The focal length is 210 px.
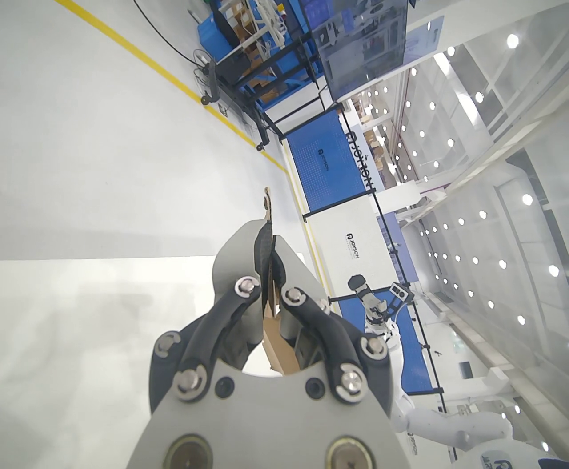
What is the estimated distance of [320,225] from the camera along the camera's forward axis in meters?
3.510

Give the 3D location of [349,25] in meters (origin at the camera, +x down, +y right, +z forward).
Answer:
(-1.612, 0.591, 1.501)

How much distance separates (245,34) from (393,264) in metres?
3.615

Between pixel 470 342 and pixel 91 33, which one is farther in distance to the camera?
pixel 470 342

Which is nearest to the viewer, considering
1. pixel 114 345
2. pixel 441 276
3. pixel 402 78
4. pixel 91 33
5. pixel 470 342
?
pixel 114 345

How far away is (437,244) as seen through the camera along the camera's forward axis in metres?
6.274

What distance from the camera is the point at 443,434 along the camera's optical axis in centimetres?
58.0

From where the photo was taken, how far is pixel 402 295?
0.647 meters

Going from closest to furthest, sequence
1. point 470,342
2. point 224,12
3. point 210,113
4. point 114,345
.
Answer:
1. point 114,345
2. point 210,113
3. point 224,12
4. point 470,342

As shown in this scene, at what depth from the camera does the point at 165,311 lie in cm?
33.6

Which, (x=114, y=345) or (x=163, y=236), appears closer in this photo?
(x=114, y=345)

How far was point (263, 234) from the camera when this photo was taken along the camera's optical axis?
12.4cm

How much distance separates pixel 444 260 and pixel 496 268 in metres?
1.787

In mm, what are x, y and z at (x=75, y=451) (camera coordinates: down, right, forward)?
(219, -202, 185)

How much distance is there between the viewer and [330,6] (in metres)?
1.343

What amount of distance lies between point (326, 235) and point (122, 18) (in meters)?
3.226

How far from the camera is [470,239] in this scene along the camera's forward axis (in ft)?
16.324

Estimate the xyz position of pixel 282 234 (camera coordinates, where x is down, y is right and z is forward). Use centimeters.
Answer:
(-4.9, 13.5, 258.6)

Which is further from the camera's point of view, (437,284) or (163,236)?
(437,284)

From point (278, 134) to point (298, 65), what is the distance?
1620mm

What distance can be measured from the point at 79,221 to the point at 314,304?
1028mm

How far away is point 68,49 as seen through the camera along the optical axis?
2.928 feet

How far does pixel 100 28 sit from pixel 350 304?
373.3 centimetres
